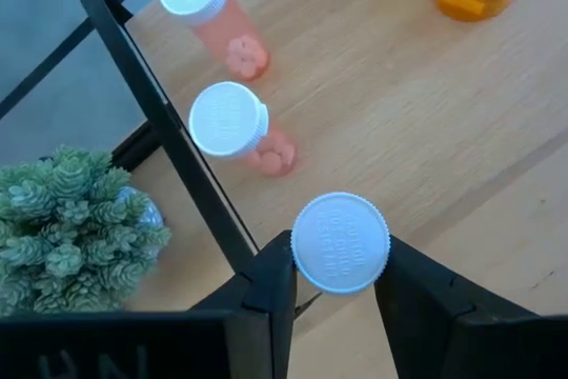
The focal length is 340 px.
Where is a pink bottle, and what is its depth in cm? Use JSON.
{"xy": [339, 242], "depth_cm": 8.9}
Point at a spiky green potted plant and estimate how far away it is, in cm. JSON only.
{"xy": [58, 227], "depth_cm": 23.8}
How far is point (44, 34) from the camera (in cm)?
149.8
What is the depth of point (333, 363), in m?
0.297
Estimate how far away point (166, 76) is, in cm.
19.3
